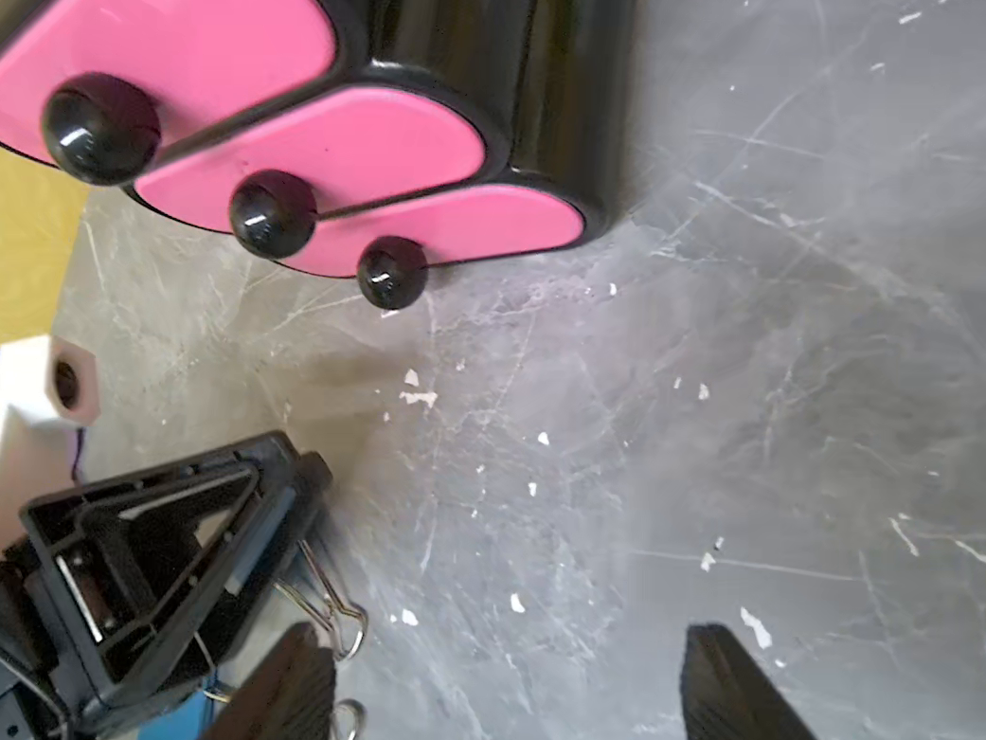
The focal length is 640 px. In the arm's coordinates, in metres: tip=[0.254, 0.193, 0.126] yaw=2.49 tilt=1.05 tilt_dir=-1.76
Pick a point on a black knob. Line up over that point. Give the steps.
Black knob: at (99, 121)
Where the gripper would land: (755, 633)
Error right in the image ≈ -0.116 m
Error up in the image ≈ 0.122 m
Image right, in the arm's axes = (cos(yaw), sin(yaw)) = (cos(2.49), sin(2.49)) = (-0.795, 0.606)
Image up, in the arm's axes = (-sin(yaw), cos(yaw)) = (-0.606, -0.795)
Move = error right × image right + error up × image up = -0.116 × (-0.795, 0.606) + 0.122 × (-0.606, -0.795) = (0.018, -0.167) m
Target = tip + move = (0.254, 0.193) + (0.018, -0.167) = (0.272, 0.026) m
Length of the move = √(0.018² + (-0.167)²) = 0.168 m
Lined up to begin with (within 0.02 m)? 0.168 ≥ 0.02, so no
